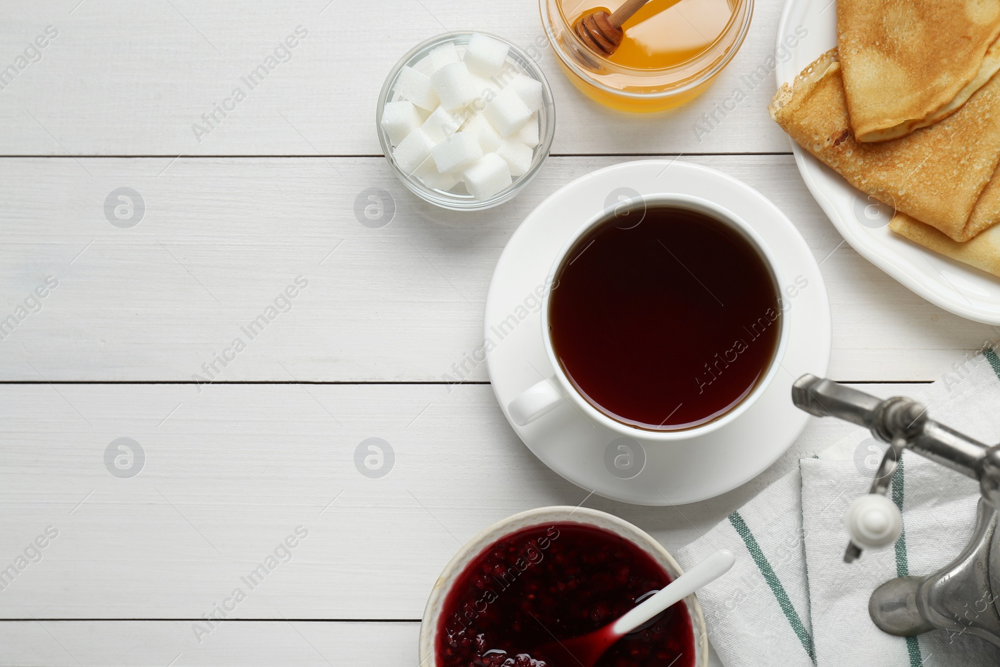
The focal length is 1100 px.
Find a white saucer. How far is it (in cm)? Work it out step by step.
Location: (599, 442)
Endpoints: (554, 193), (737, 484)
Apparent size = √((737 − 554)² + (484 − 193)²) = 344 px
True size ≈ 14.8 cm
Depth = focal length × true size ÷ apparent size = 1100 × 14.8 ÷ 344 = 47.3 cm
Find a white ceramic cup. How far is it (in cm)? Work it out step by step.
Location: (565, 388)
Endpoints: (517, 424), (757, 234)
Apparent size = √((757 − 517)² + (424 − 234)²) = 306 px
True size ≈ 11.9 cm
Depth = focal length × true size ÷ apparent size = 1100 × 11.9 ÷ 306 = 42.8 cm
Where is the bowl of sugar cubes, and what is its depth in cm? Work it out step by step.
Location: (466, 120)
Endpoints: (440, 206), (492, 36)
Apparent size = √((492 − 440)² + (206 − 36)²) = 178 px
True size ≈ 8.0 cm
Depth = focal length × true size ÷ apparent size = 1100 × 8.0 ÷ 178 = 49.4 cm
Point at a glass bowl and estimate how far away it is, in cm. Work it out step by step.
Location: (459, 190)
Endpoints: (421, 44), (509, 198)
Apparent size = √((509 − 421)² + (198 − 44)²) = 177 px
True size ≈ 8.0 cm
Depth = focal length × true size ÷ apparent size = 1100 × 8.0 ÷ 177 = 49.7 cm
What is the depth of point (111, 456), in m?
0.523
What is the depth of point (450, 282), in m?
0.511
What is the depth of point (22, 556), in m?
0.523
